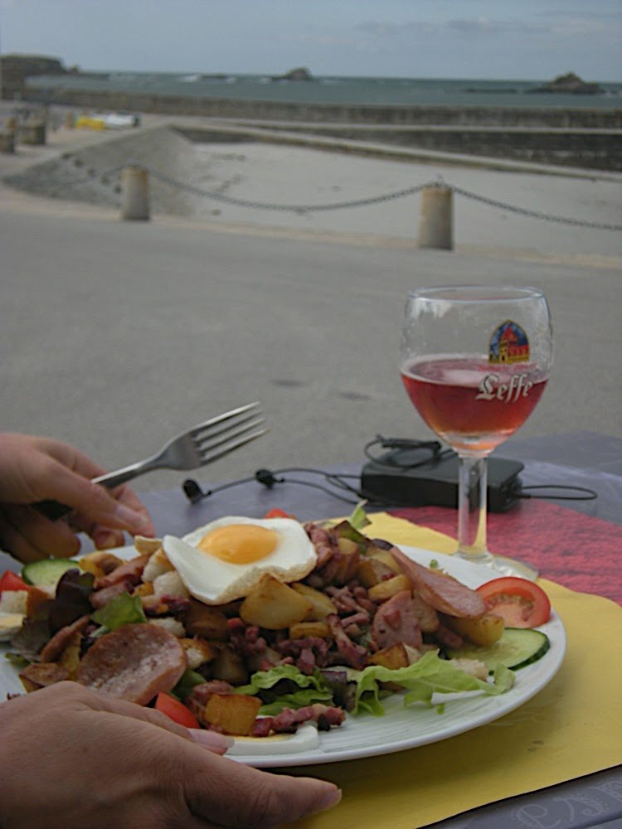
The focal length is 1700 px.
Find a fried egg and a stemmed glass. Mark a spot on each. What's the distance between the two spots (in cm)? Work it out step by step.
Fried egg: at (239, 555), depth ≈ 82.7 cm
Stemmed glass: at (477, 385), depth ≈ 90.2 cm
Offset in the image plane ≈ 15.0 cm
Depth offset = 90.2 - 82.7 = 7.5 cm
Total distance = √(offset in the image plane² + depth offset²) = √(15.0² + 7.5²) = 16.8 cm
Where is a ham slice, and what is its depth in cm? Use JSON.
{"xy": [441, 589], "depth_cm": 79.9}
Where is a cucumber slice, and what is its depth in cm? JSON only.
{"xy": [507, 649], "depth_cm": 78.9}
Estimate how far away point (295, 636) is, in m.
0.766
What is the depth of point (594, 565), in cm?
98.1
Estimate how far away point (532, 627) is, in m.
0.819
